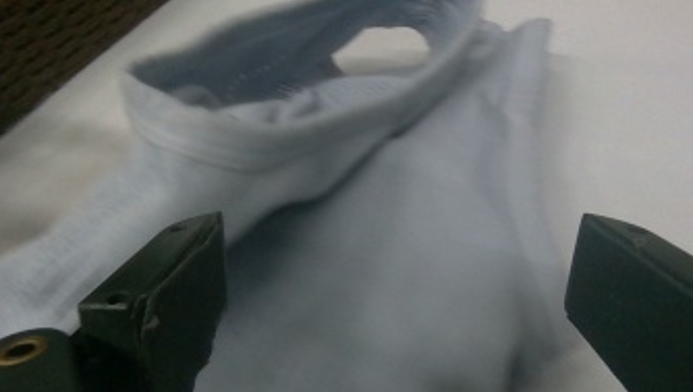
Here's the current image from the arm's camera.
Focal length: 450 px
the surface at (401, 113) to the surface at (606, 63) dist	148 mm
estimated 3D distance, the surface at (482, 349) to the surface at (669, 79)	203 mm
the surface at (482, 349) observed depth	152 mm
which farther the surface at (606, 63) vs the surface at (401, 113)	the surface at (606, 63)
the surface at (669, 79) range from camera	251 mm
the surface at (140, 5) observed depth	404 mm
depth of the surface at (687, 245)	187 mm
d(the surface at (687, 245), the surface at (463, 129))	106 mm
